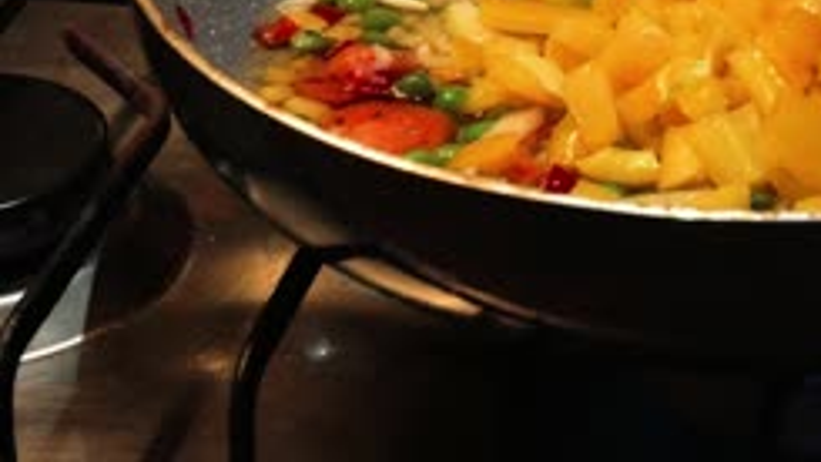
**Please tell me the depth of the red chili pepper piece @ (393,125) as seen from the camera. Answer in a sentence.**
Relative to the camera, the red chili pepper piece @ (393,125) sits at a depth of 68.6 cm.

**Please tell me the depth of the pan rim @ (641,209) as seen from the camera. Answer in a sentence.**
Relative to the camera, the pan rim @ (641,209) sits at a depth of 52.9 cm.

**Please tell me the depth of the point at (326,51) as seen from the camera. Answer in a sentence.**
Relative to the camera, the point at (326,51) sits at a depth of 72.2 cm.

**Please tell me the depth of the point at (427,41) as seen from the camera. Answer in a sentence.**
Relative to the camera, the point at (427,41) sits at a depth of 73.1 cm.

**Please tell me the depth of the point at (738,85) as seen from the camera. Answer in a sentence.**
Relative to the camera, the point at (738,85) sits at a depth of 64.0 cm.

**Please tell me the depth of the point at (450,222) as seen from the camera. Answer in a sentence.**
Relative to the camera, the point at (450,222) sits at a depth of 54.0 cm.

